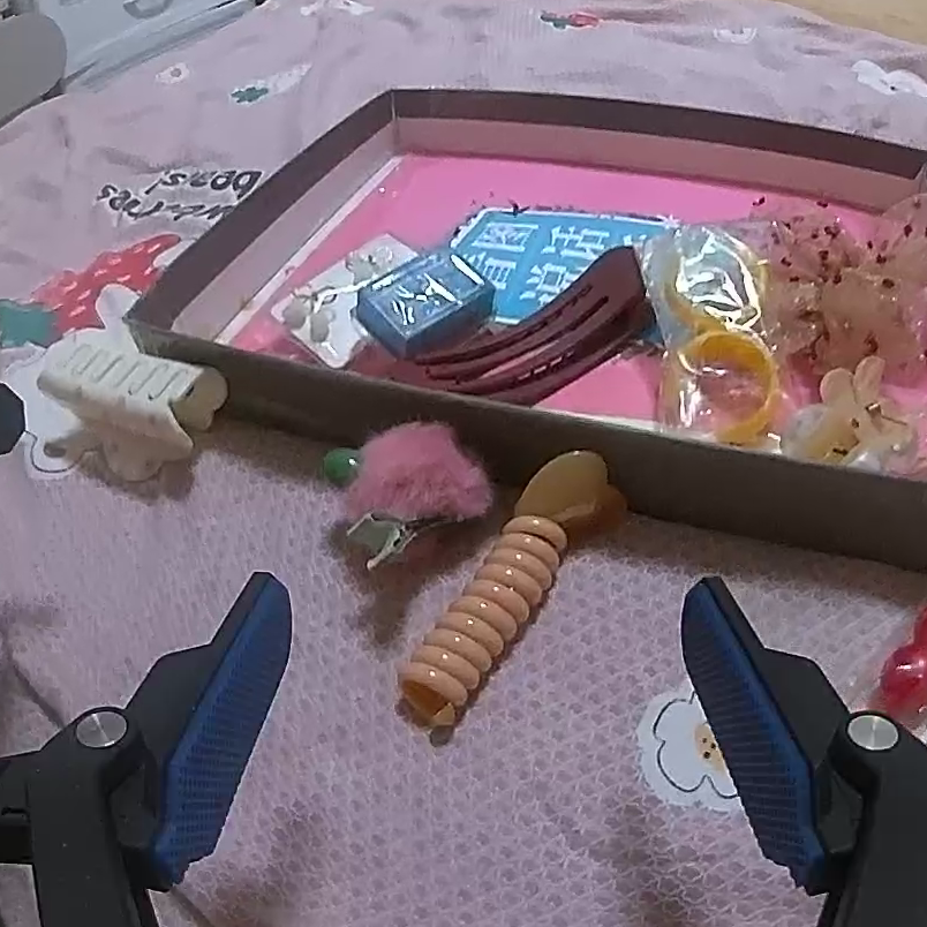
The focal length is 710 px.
**Find a pink fluffy clip and give the pixel.**
<417, 488>

**From the camera, how far is the small blue box, in cm?**
approx. 24 cm

**Point to the sheer speckled bow, then give the depth in cm.**
<860, 288>, 21 cm

